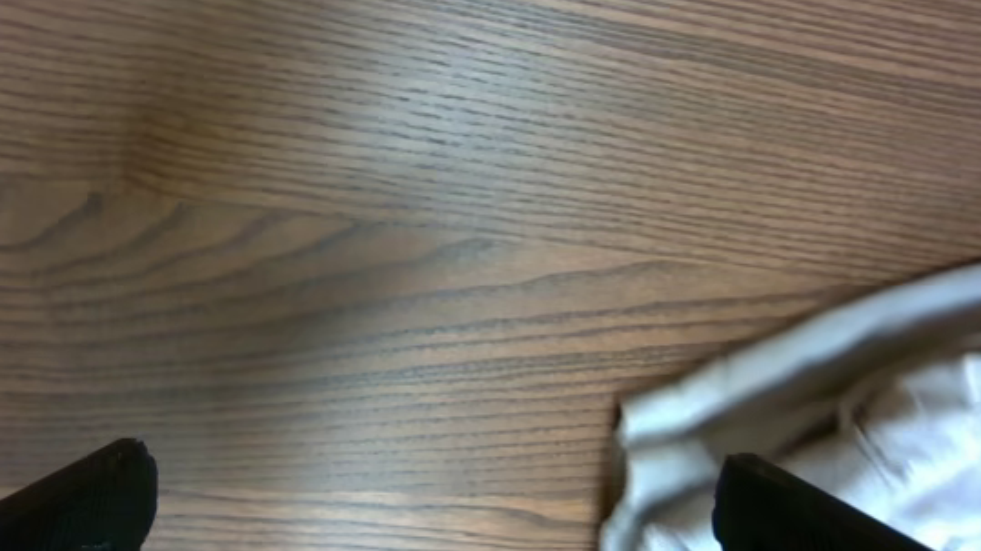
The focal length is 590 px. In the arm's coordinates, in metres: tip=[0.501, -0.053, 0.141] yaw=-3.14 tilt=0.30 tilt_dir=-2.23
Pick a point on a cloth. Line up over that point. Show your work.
Cloth: pixel (870, 399)
Going straight down, the gripper lands at: (367, 269)
Gap right in the image ≈ 0.245 m
Gap up in the image ≈ -0.070 m
Image right, in the arm's axes = (cos(yaw), sin(yaw)) = (cos(-3.14), sin(-3.14)) = (-1.000, -0.002)
Image up, in the arm's axes = (-sin(yaw), cos(yaw)) = (0.002, -1.000)
Move = gap right · image right + gap up · image up = 0.245 · (-1.000, -0.002) + (-0.070) · (0.002, -1.000) = (-0.245, 0.070) m
New position = tip + move = (0.501, -0.053) + (-0.245, 0.070) = (0.256, 0.017) m
Distance to move = √((-0.245)² + 0.070²) = 0.255 m
Already lined up (within 0.02 m)? 0.255 ≥ 0.02, so no
